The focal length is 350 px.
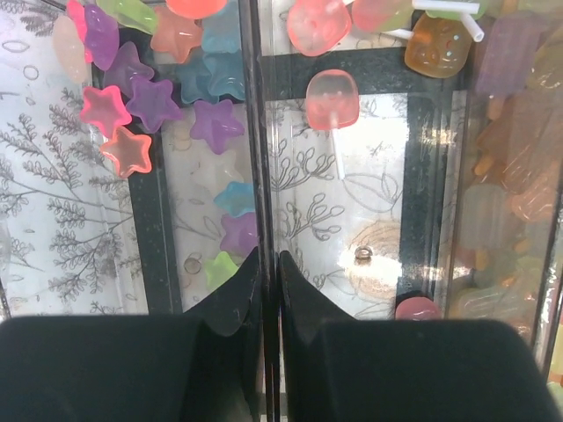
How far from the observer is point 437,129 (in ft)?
0.43

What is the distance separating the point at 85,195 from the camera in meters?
0.15

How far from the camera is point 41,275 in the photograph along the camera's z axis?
168 mm

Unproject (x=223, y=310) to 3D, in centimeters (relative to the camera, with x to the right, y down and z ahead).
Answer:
(-1.2, 2.3, 8.1)

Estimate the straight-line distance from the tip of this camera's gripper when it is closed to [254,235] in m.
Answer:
0.01

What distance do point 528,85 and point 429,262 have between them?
0.07m

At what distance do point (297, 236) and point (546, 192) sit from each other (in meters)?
0.10

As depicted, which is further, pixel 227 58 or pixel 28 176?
pixel 28 176

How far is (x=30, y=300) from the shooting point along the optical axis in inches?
6.77

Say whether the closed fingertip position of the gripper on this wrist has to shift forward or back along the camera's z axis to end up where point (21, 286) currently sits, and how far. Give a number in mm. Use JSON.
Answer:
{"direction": "forward", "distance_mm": 21}

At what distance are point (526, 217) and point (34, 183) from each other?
0.679 ft

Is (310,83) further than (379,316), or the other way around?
(379,316)

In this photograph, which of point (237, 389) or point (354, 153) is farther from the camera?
point (354, 153)

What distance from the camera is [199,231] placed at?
0.15 m

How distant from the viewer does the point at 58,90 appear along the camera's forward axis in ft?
0.47

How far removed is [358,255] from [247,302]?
3.14 inches

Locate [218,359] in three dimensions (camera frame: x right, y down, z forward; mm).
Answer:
(-8, 20, 47)

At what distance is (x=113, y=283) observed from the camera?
0.17 metres

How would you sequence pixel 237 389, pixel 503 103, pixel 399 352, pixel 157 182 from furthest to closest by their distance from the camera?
pixel 157 182, pixel 503 103, pixel 237 389, pixel 399 352

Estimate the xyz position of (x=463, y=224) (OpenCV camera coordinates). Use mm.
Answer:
(76, 4, 138)

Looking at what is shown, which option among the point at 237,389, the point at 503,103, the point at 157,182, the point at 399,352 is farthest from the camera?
the point at 157,182

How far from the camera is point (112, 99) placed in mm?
132

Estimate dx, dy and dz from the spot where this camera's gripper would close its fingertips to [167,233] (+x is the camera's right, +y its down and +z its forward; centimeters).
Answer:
(-4.7, -0.9, 0.6)

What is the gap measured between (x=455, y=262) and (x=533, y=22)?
0.09 m

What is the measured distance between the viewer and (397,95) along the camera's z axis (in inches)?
5.13

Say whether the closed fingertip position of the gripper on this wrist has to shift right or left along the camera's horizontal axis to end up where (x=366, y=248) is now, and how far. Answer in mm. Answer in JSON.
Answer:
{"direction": "right", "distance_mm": 42}

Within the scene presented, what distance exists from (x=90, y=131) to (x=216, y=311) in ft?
0.36
